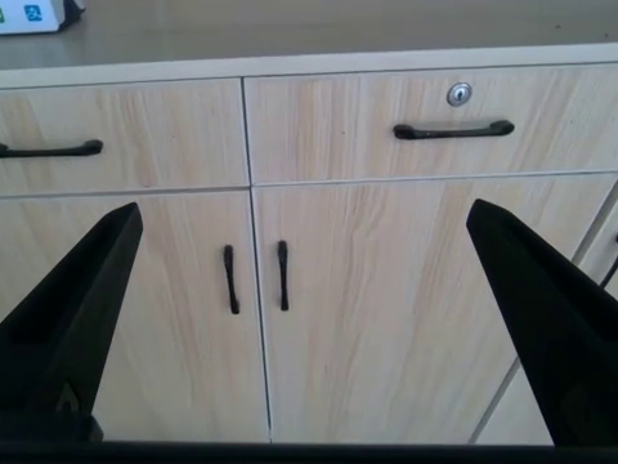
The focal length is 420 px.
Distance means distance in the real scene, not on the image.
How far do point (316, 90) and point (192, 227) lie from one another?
0.23 meters

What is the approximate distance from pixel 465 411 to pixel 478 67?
826 millimetres

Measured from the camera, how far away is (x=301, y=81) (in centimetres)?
42.8

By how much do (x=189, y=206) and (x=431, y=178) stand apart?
11.91 inches

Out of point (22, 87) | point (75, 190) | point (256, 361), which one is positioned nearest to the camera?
point (22, 87)

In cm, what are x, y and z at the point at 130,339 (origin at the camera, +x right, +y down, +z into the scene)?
(-29.7, 17.8, 68.7)

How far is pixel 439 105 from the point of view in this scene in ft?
1.53

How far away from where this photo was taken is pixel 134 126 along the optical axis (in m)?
0.44

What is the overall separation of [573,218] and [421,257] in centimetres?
21.3

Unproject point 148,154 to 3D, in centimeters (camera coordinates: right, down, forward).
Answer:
(-18.1, -8.8, 46.6)

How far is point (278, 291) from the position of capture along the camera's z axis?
646 millimetres

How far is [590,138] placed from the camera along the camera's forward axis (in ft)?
1.73

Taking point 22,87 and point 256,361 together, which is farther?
point 256,361

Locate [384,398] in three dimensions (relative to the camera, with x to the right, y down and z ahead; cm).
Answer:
(15.7, 35.6, 92.4)

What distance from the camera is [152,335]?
683mm

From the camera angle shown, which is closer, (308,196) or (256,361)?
(308,196)

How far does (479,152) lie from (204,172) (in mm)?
325

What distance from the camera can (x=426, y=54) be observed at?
426 millimetres

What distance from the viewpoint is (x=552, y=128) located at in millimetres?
508

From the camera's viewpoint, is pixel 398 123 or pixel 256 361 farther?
pixel 256 361

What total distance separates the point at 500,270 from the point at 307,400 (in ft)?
2.81

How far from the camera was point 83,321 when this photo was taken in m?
0.08

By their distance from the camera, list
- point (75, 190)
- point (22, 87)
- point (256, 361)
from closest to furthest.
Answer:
point (22, 87) < point (75, 190) < point (256, 361)
